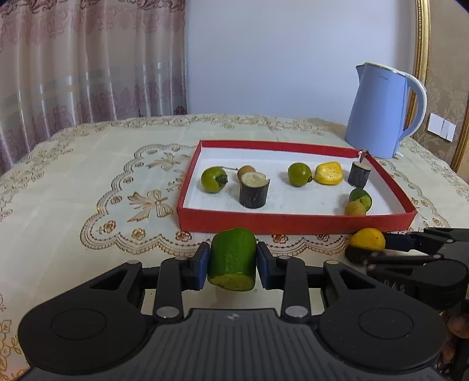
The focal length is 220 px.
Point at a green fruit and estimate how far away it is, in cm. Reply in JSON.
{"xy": [232, 263], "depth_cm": 12.0}
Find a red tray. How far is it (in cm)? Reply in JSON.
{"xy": [199, 213], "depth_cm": 21.8}
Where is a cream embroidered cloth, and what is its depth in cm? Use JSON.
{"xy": [90, 202], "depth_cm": 26.5}
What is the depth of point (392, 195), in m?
0.28
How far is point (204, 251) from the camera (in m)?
0.12
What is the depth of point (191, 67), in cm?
114.8
